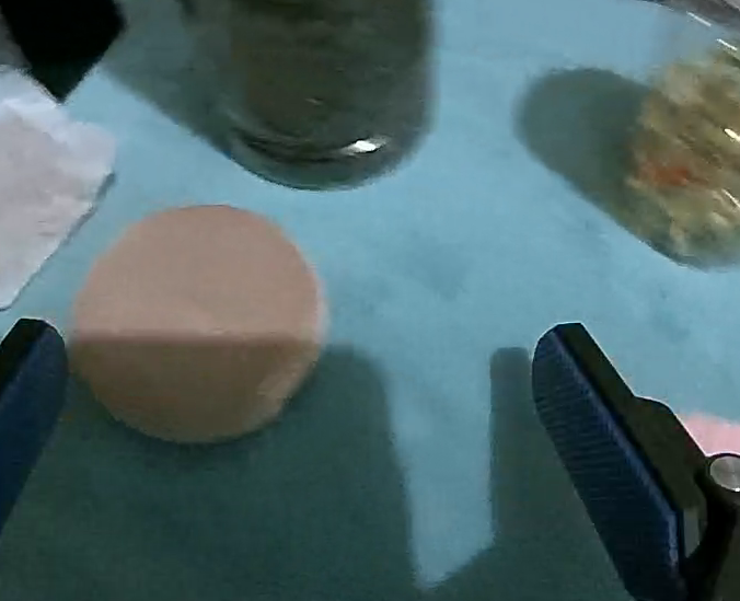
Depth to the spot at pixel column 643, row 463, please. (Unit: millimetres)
The spot at pixel column 643, row 463 sits about 82 mm away.

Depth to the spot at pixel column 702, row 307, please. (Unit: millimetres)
Its depth is about 138 mm.

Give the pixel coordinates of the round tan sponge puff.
column 200, row 324

